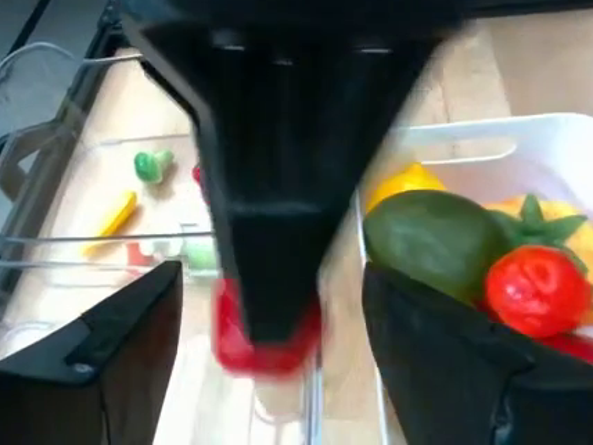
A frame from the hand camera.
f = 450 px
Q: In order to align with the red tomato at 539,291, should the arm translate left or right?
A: Should be right.
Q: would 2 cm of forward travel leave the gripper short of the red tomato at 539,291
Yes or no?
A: Yes.
